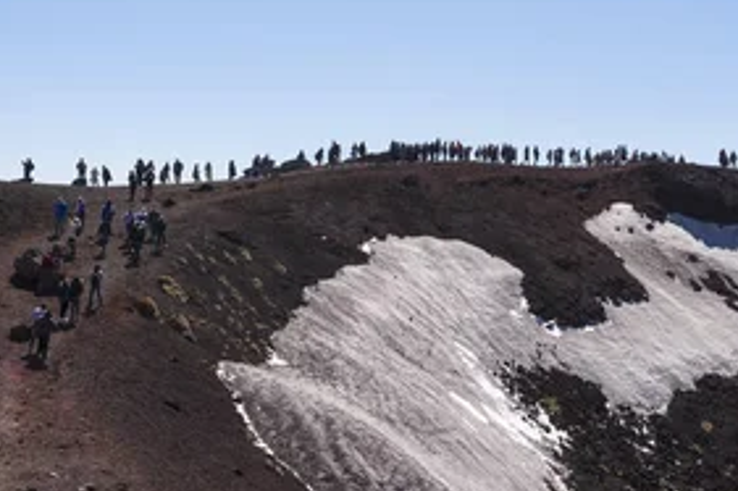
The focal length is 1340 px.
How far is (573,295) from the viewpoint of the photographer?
204ft

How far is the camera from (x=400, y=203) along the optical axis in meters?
66.5

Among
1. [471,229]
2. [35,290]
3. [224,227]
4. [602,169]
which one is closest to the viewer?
[35,290]

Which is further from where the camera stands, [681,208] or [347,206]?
[681,208]

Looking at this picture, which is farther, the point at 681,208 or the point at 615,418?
the point at 681,208

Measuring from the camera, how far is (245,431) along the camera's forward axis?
3793 centimetres

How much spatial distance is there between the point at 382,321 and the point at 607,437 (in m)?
9.87

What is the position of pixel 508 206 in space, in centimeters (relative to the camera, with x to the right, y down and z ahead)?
(734, -207, 7015)

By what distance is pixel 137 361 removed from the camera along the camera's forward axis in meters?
39.2

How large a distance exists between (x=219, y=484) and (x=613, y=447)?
879 inches

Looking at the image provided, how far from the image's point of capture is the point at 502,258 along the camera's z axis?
64129mm

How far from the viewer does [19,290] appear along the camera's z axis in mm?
45354

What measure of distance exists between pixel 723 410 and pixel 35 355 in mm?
30522

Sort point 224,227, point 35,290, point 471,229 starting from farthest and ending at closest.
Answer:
1. point 471,229
2. point 224,227
3. point 35,290

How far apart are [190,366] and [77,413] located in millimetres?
6577

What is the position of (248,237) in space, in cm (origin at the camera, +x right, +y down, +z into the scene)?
(-488, -33, 5531)

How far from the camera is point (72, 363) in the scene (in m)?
38.0

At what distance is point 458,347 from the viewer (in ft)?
178

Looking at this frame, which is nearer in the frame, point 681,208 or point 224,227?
point 224,227

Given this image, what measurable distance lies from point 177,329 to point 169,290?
339 centimetres

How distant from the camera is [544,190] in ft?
241

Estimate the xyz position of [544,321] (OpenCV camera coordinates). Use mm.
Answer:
(7886, 3425, 59600)

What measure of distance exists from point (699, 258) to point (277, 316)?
3082cm
